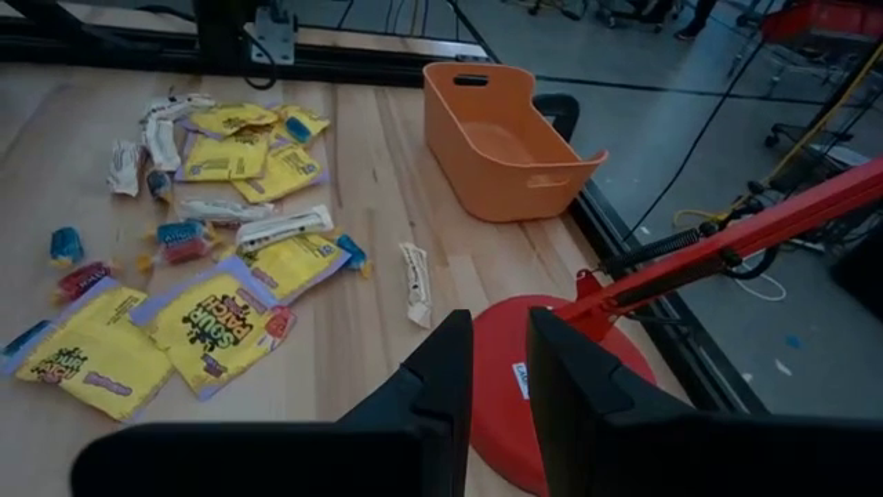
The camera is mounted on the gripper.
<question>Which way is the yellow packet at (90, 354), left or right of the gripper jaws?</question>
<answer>Left!</answer>
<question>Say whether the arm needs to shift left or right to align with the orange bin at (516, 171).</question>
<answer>Hmm, right.</answer>
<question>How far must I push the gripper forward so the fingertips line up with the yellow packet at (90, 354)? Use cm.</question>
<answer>13.1 cm ahead.</answer>
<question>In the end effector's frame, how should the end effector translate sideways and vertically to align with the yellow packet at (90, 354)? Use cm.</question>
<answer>It's 22.4 cm to the left and 9.6 cm down.</answer>
